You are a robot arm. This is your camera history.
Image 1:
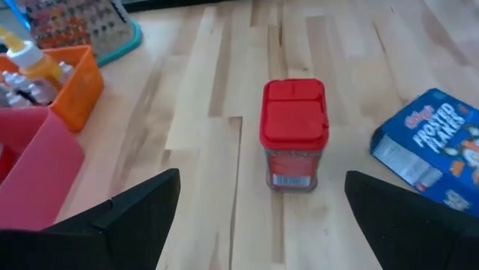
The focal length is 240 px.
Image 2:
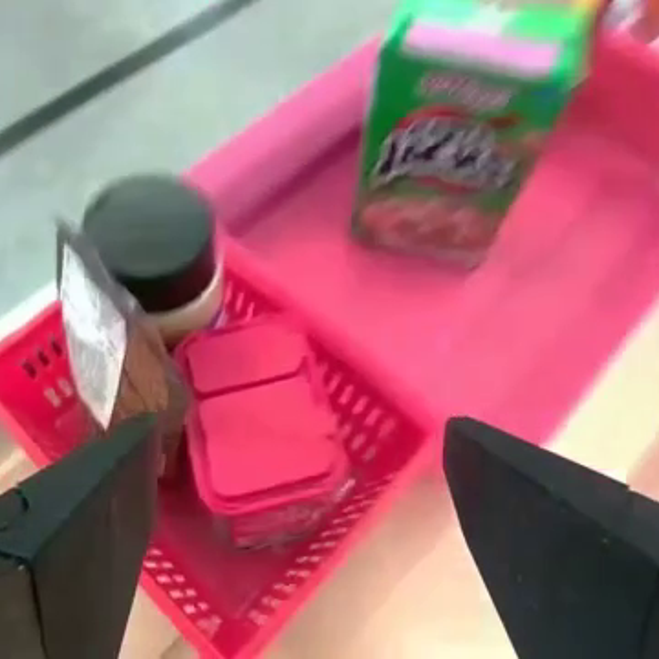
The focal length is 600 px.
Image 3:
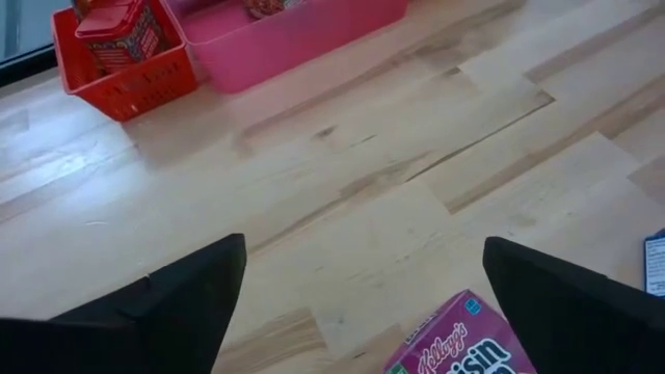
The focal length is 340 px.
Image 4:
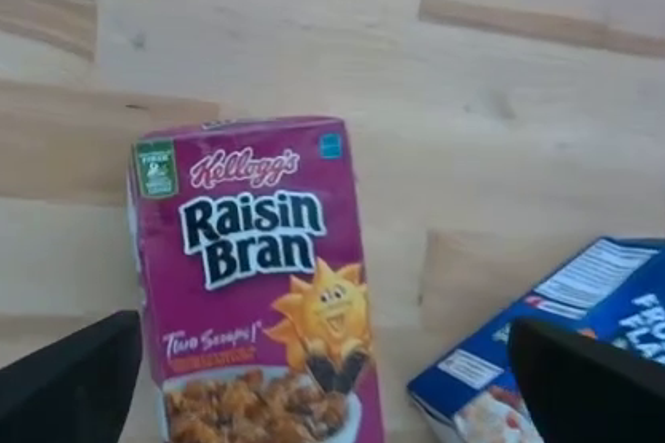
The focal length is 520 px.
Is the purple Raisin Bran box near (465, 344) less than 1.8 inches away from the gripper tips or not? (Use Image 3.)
No.

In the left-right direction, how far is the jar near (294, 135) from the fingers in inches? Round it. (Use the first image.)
Right: 1 inch.

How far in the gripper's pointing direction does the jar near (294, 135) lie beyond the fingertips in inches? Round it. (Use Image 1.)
2 inches.

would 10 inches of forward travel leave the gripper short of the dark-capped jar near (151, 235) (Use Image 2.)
No.

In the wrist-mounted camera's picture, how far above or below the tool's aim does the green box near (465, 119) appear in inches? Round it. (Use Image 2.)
Up: 2 inches.

